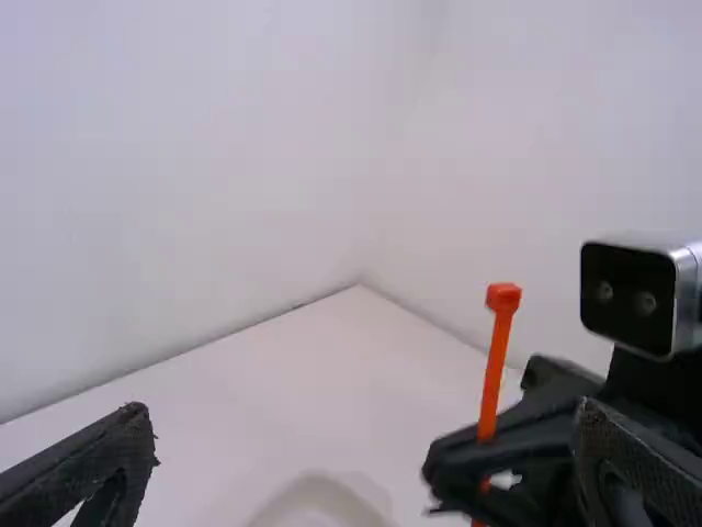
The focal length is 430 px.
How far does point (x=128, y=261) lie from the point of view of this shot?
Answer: approx. 520 millimetres
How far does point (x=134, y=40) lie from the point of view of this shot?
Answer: approx. 422 millimetres
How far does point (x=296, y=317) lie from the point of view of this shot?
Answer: approx. 840 millimetres
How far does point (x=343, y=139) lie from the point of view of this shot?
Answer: approx. 787 millimetres
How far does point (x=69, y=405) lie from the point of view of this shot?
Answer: approx. 495 millimetres
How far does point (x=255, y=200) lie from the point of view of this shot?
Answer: approx. 661 millimetres
